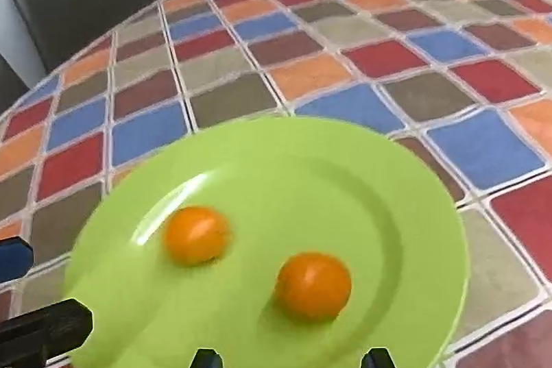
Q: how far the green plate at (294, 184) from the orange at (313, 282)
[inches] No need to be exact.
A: 4 inches
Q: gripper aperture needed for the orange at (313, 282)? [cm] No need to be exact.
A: 3 centimeters
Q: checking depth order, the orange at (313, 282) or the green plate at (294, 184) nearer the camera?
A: The orange
